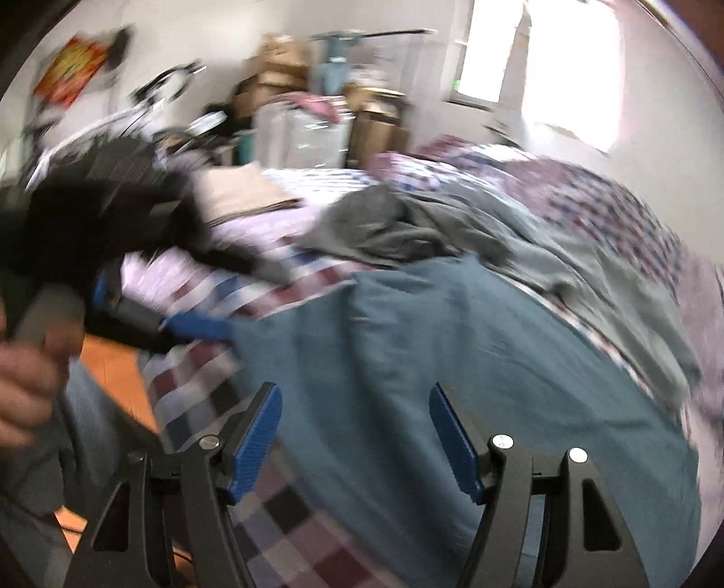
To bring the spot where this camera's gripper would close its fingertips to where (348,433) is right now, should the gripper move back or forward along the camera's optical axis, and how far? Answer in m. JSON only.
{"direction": "forward", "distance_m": 0.023}

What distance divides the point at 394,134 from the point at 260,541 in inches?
66.67

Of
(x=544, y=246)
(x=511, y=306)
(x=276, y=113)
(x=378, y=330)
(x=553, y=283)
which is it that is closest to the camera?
(x=378, y=330)

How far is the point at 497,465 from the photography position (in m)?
0.064

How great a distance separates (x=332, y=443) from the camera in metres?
0.148

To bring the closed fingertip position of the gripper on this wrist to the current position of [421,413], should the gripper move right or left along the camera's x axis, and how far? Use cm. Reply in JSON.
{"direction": "right", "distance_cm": 3.9}

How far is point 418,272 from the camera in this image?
0.974 ft

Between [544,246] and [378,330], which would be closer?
[378,330]

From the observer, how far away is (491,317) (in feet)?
0.778

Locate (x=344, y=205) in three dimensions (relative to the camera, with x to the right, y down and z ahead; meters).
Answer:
(-0.019, -0.168, 0.408)

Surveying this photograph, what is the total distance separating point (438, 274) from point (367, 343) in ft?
0.448

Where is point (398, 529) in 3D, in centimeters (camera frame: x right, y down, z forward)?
(2.1, 10.9, 10.9)

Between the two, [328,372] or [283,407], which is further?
[328,372]

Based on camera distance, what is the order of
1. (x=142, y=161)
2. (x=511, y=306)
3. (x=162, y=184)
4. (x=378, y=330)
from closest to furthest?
1. (x=162, y=184)
2. (x=142, y=161)
3. (x=378, y=330)
4. (x=511, y=306)

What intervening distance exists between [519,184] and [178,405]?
3.230 feet

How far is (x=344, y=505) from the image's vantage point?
0.120 metres

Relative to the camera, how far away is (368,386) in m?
0.175

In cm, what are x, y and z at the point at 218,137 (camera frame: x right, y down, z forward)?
(-80.6, -103.0, 123.6)

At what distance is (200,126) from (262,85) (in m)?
0.413

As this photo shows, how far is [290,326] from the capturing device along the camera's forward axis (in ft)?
0.701

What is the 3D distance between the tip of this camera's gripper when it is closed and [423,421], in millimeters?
55

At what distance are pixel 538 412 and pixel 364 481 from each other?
0.435 feet

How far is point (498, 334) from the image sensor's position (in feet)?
0.722

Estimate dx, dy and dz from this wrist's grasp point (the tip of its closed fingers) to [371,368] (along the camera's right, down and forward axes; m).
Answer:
(0.008, 0.000, 0.053)

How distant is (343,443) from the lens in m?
0.148

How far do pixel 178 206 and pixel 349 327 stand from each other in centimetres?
15.2

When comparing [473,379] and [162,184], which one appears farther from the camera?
[473,379]
